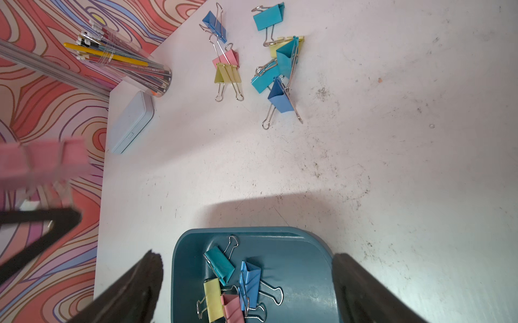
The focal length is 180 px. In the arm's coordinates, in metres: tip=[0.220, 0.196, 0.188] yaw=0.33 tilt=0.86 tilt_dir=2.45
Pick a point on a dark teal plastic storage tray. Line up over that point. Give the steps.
Dark teal plastic storage tray: pixel (292, 256)
Going straight down, the gripper lands at: (308, 236)
Error right in the image ≈ -0.041 m
Error up in the image ≈ -0.034 m
Image right, in the arm's axes = (cos(yaw), sin(yaw)) = (cos(0.33), sin(0.33)) = (0.946, 0.324)
Image up, in the arm's axes = (-sin(yaw), cos(yaw)) = (-0.324, 0.946)
Move = error right × image right + error up × image up = -0.041 × (0.946, 0.324) + (-0.034) × (-0.324, 0.946) = (-0.028, -0.045) m
New position = tip + move = (0.220, 0.196) + (-0.028, -0.045) = (0.192, 0.151) m
Length of the move = √((-0.028)² + (-0.045)²) = 0.053 m
Already lined up (within 0.02 m)? 0.053 ≥ 0.02, so no
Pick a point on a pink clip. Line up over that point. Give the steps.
Pink clip: pixel (231, 304)
Going straight down, the gripper lands at: (308, 236)
Error right in the image ≈ -0.134 m
Error up in the image ≈ -0.105 m
Image right, in the arm's axes = (cos(yaw), sin(yaw)) = (cos(0.33), sin(0.33)) = (0.946, 0.324)
Image up, in the arm's axes = (-sin(yaw), cos(yaw)) = (-0.324, 0.946)
Move = error right × image right + error up × image up = -0.134 × (0.946, 0.324) + (-0.105) × (-0.324, 0.946) = (-0.093, -0.143) m
New position = tip + move = (0.220, 0.196) + (-0.093, -0.143) = (0.127, 0.053) m
Length of the move = √((-0.093)² + (-0.143)²) = 0.171 m
Already lined up (within 0.02 m)? 0.171 ≥ 0.02, so no
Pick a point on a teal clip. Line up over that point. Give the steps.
Teal clip: pixel (220, 265)
Going straight down, the gripper lands at: (308, 236)
Error right in the image ≈ -0.162 m
Error up in the image ≈ -0.060 m
Image right, in the arm's axes = (cos(yaw), sin(yaw)) = (cos(0.33), sin(0.33)) = (0.946, 0.324)
Image up, in the arm's axes = (-sin(yaw), cos(yaw)) = (-0.324, 0.946)
Move = error right × image right + error up × image up = -0.162 × (0.946, 0.324) + (-0.060) × (-0.324, 0.946) = (-0.134, -0.109) m
New position = tip + move = (0.220, 0.196) + (-0.134, -0.109) = (0.086, 0.087) m
Length of the move = √((-0.134)² + (-0.109)²) = 0.173 m
Already lined up (within 0.02 m)? 0.173 ≥ 0.02, so no
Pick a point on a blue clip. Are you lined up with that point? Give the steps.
Blue clip: pixel (270, 16)
Going straight down, the gripper lands at: (308, 236)
Error right in the image ≈ -0.055 m
Error up in the image ≈ 0.343 m
Image right, in the arm's axes = (cos(yaw), sin(yaw)) = (cos(0.33), sin(0.33)) = (0.946, 0.324)
Image up, in the arm's axes = (-sin(yaw), cos(yaw)) = (-0.324, 0.946)
Move = error right × image right + error up × image up = -0.055 × (0.946, 0.324) + 0.343 × (-0.324, 0.946) = (-0.163, 0.307) m
New position = tip + move = (0.220, 0.196) + (-0.163, 0.307) = (0.057, 0.503) m
Length of the move = √((-0.163)² + 0.307²) = 0.348 m
Lined up (within 0.02 m)? 0.348 ≥ 0.02, so no
